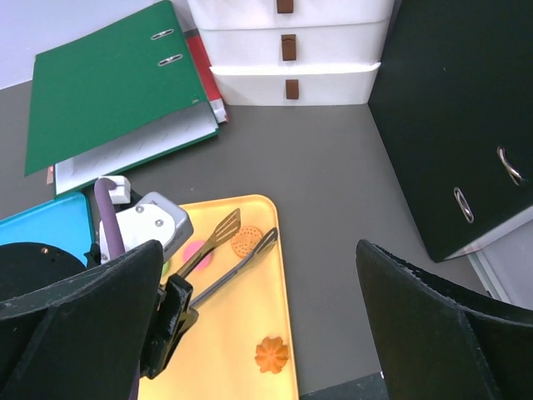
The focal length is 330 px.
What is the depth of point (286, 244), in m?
0.47
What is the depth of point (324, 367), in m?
0.41
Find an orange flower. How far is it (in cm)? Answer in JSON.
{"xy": [272, 353], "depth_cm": 41.0}
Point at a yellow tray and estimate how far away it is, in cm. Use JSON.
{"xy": [211, 366], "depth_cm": 42.2}
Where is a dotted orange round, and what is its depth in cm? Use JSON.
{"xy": [248, 235], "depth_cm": 48.2}
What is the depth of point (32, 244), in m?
0.17
